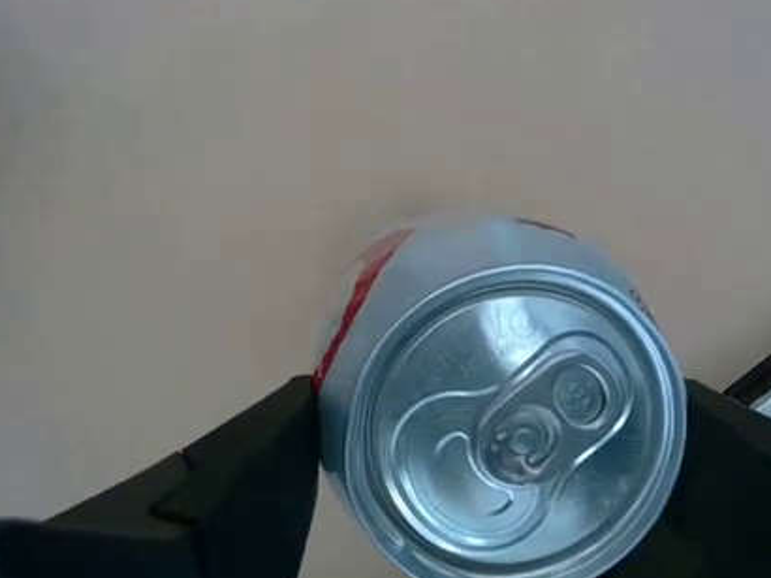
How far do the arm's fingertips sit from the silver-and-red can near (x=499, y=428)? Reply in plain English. The silver-and-red can near (x=499, y=428) lies roughly 1.6 centimetres from the fingertips.
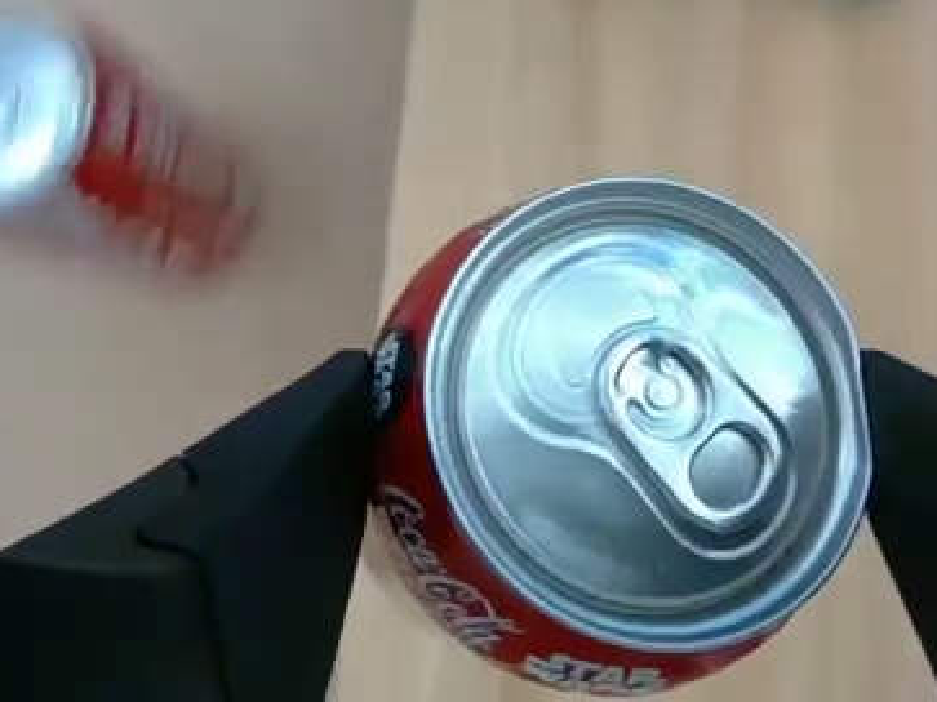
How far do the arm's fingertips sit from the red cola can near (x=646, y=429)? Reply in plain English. The red cola can near (x=646, y=429) lies roughly 1.6 centimetres from the fingertips.
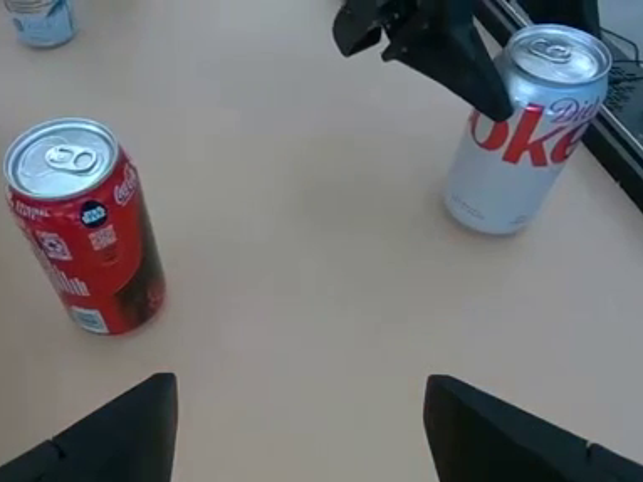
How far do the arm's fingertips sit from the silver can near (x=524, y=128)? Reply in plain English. The silver can near (x=524, y=128) lies roughly 27.2 centimetres from the fingertips.
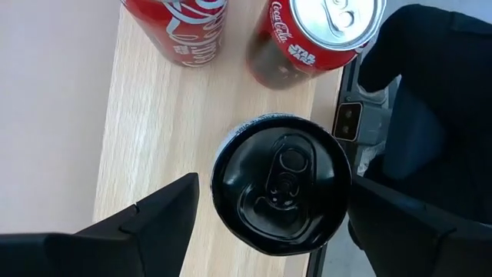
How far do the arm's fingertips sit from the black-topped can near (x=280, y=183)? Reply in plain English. The black-topped can near (x=280, y=183) lies roughly 1.6 centimetres from the fingertips.
